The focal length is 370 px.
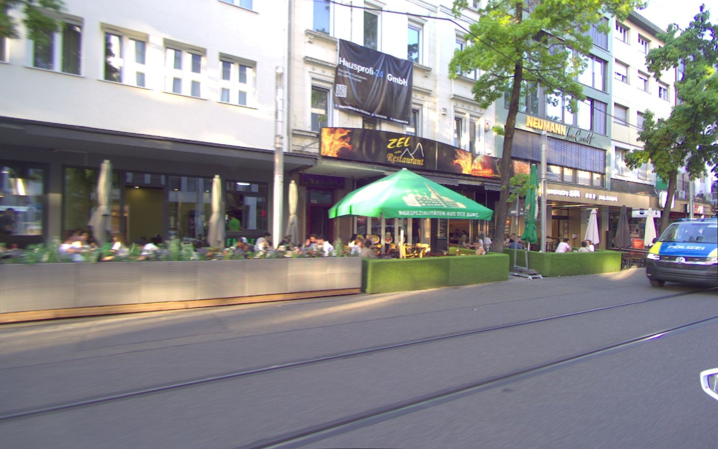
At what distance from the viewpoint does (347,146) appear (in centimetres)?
1258

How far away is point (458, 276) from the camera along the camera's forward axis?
11.0 meters

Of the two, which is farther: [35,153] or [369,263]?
[35,153]

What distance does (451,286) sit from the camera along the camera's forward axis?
1021 centimetres

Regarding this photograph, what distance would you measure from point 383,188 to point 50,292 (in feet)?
25.3

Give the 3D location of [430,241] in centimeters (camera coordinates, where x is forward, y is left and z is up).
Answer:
(1769, -328, -68)

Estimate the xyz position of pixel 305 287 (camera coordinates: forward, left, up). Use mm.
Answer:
(8463, 1295, -1327)

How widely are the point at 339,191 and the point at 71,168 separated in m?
9.20

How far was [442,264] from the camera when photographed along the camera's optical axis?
10693mm

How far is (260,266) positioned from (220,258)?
828 millimetres

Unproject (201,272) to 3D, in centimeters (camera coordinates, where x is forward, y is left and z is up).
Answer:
(738, 322, -87)

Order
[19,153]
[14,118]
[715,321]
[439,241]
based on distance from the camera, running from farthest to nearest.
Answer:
[439,241] → [19,153] → [14,118] → [715,321]

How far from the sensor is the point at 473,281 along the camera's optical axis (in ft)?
36.7

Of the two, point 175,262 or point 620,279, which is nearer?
point 175,262

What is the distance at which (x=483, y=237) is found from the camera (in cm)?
1842

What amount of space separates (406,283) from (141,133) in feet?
25.6

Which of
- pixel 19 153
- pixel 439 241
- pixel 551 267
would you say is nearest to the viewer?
pixel 19 153

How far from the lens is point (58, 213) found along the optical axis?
10473 millimetres

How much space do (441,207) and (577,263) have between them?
7590mm

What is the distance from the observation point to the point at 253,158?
38.2 ft

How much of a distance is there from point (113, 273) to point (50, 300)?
0.95m

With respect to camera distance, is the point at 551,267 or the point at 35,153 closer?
the point at 35,153

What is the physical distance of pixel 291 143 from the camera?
14.0m
